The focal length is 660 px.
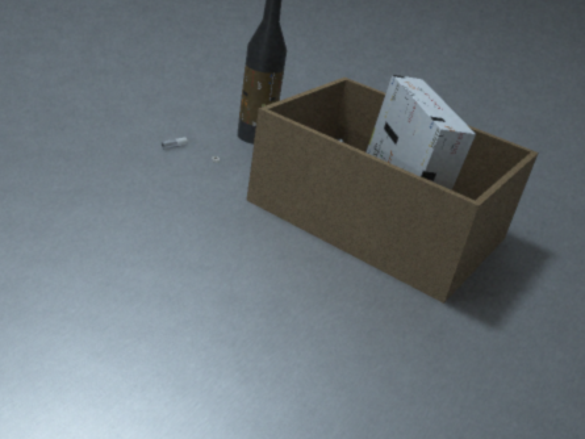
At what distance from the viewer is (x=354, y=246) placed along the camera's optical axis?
104.1 cm

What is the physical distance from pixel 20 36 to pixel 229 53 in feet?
1.699

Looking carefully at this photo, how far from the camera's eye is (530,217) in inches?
49.37

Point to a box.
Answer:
(420, 133)

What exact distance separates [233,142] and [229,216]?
278 mm

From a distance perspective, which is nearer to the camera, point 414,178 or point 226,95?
point 414,178

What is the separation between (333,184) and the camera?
1.023 meters

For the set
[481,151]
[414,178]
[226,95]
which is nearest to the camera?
[414,178]

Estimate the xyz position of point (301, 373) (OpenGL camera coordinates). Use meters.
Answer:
(0.012, -0.190, -0.811)

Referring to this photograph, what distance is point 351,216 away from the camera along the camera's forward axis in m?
1.023

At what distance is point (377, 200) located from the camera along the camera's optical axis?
0.984 meters

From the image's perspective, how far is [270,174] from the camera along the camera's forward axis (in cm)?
109.1

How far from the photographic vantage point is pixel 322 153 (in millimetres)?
1013

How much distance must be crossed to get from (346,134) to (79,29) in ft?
2.889

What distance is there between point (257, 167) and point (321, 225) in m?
0.147

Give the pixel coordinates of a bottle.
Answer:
[263,65]

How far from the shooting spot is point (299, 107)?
1.138 meters

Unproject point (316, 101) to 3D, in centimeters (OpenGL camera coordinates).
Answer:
(4.2, 20.8, -117.9)

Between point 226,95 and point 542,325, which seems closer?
point 542,325
